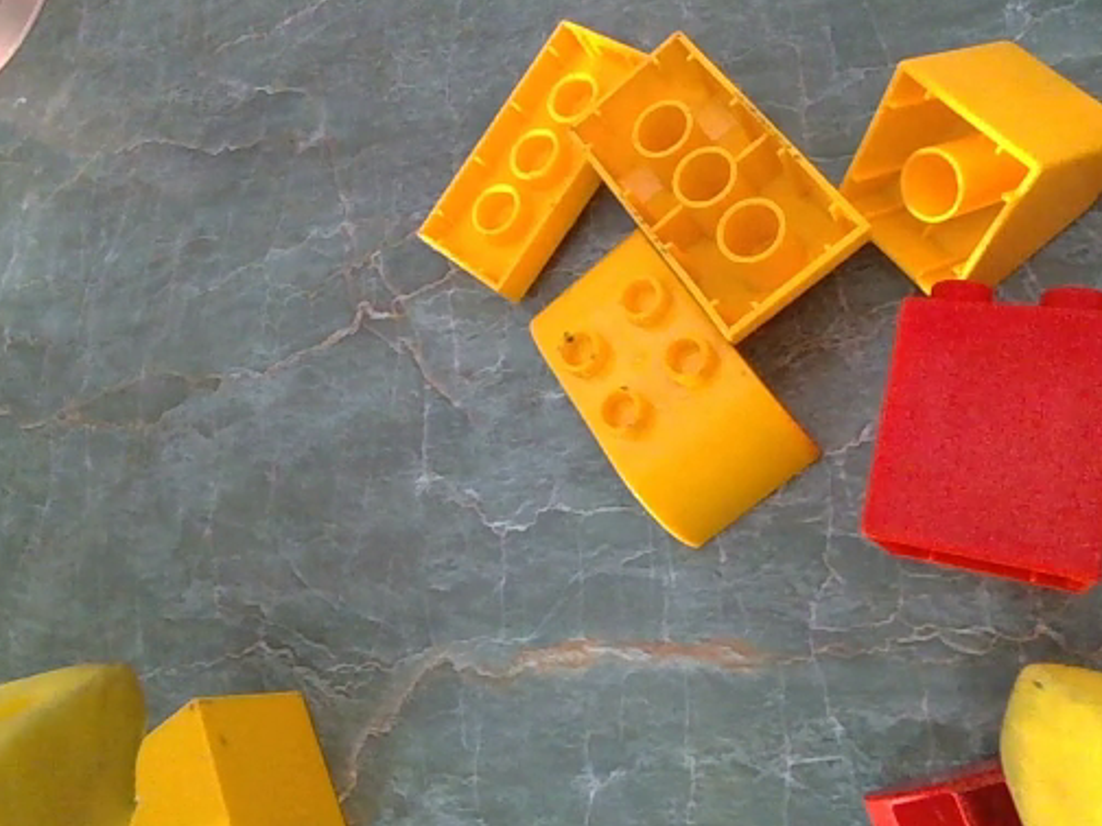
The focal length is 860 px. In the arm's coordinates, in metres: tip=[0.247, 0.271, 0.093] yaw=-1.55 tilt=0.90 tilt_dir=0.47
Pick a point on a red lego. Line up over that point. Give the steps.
Red lego: pixel (993, 468)
Spot straight below the gripper: (776, 693)
Gap right in the image ~ 0.044 m
Gap up in the image ~ 0.031 m
Image right, in the arm's axes = (cos(yaw), sin(yaw)) = (cos(-1.55), sin(-1.55)) = (0.021, -1.000)
Image up, in the arm's axes = (-sin(yaw), cos(yaw)) = (1.000, 0.021)
Move = gap right * image right + gap up * image up = 0.044 * (0.021, -1.000) + 0.031 * (1.000, 0.021) = (0.032, -0.043) m
Target = tip + move = (0.247, 0.271) + (0.032, -0.043) = (0.279, 0.228) m
Length of the move = sqrt(0.032**2 + (-0.043)**2) = 0.054 m
Lined up before moving (within 0.02 m)? 0.054 >= 0.02, so no
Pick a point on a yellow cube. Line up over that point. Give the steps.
Yellow cube: pixel (241, 824)
Spot straight below the gripper: (776, 693)
Gap right in the image ~ -0.103 m
Gap up in the image ~ -0.026 m
Image right, in the arm's axes = (cos(yaw), sin(yaw)) = (cos(-1.55), sin(-1.55)) = (0.021, -1.000)
Image up, in the arm's axes = (-sin(yaw), cos(yaw)) = (1.000, 0.021)
Move = gap right * image right + gap up * image up = -0.103 * (0.021, -1.000) + (-0.026) * (1.000, 0.021) = (-0.028, 0.102) m
Target = tip + move = (0.247, 0.271) + (-0.028, 0.102) = (0.219, 0.373) m
Length of the move = sqrt((-0.028)**2 + 0.102**2) = 0.106 m
Lined up before moving (within 0.02 m)? 0.106 >= 0.02, so no
